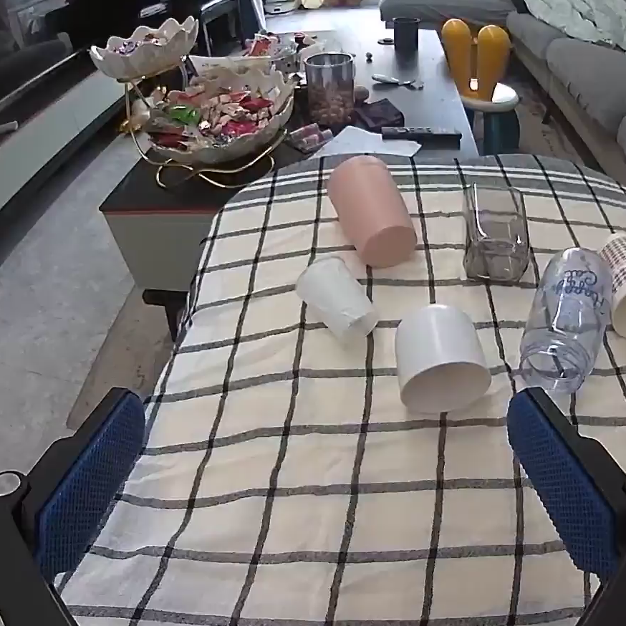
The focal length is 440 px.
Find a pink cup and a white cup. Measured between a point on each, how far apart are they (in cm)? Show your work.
Pink cup: pixel (376, 224), depth ≈ 40.7 cm
White cup: pixel (440, 360), depth ≈ 28.3 cm
Offset in the image plane ≈ 10.6 cm
Depth offset = 40.7 − 28.3 = 12.4 cm
Total distance = √(offset in the image plane² + depth offset²) = √(10.6² + 12.4²) = 16.3 cm
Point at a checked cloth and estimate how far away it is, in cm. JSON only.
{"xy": [301, 541], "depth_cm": 25.4}
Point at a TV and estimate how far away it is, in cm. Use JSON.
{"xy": [2, 14], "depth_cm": 134.1}
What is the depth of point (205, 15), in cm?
228.6
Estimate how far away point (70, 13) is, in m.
1.837
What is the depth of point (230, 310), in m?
0.414
